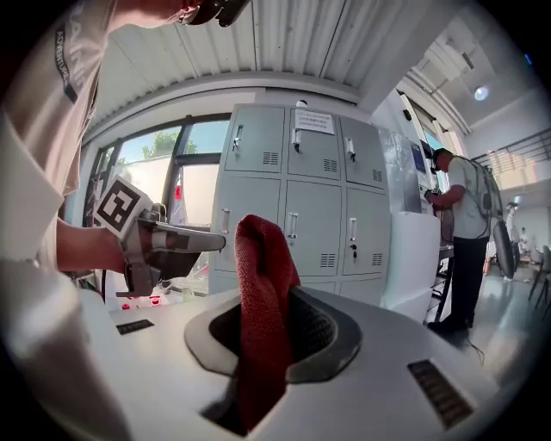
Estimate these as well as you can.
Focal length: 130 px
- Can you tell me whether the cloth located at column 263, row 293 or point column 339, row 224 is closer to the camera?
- The cloth located at column 263, row 293.
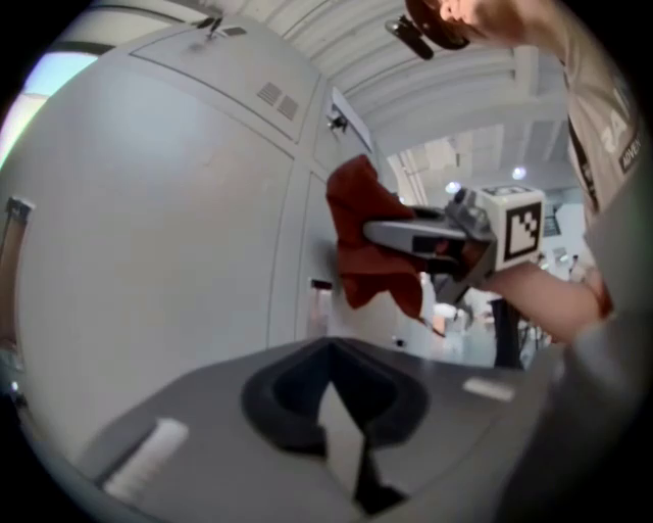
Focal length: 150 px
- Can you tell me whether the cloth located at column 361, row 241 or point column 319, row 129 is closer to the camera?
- The cloth located at column 361, row 241.
